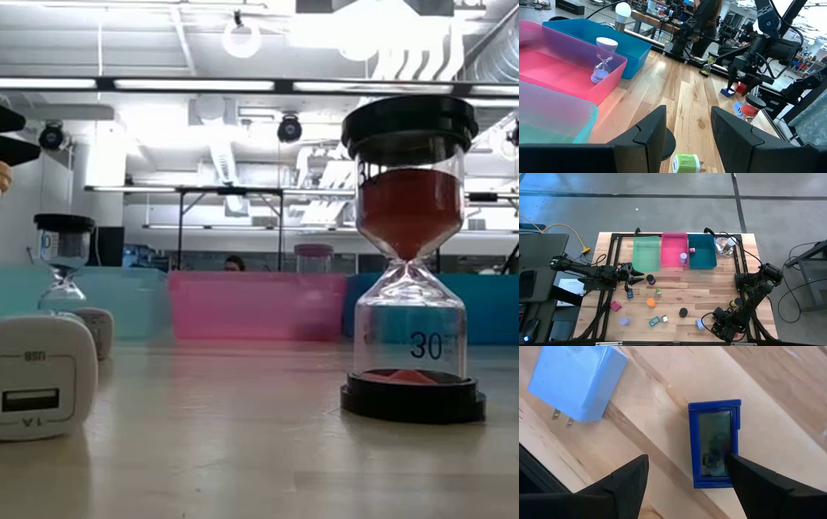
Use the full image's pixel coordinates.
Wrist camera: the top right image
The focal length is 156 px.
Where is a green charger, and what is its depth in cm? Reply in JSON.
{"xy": [684, 163], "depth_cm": 23.8}
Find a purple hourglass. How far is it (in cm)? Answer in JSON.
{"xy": [603, 57], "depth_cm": 34.8}
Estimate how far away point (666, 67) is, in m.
0.607
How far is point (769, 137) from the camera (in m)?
0.063
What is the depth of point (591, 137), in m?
0.239
